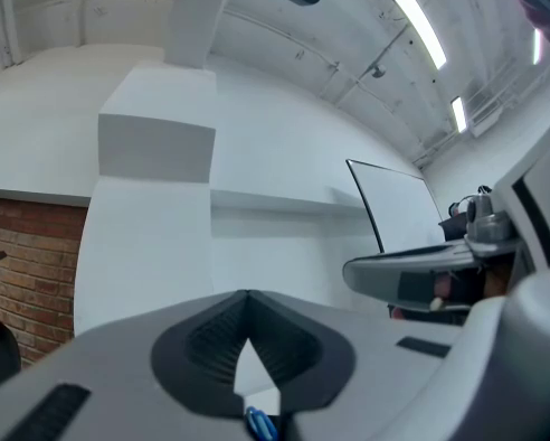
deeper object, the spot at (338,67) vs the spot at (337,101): the spot at (337,101)
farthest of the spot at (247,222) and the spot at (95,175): the spot at (247,222)
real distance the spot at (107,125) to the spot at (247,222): 68.6cm
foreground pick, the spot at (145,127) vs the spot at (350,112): the spot at (145,127)
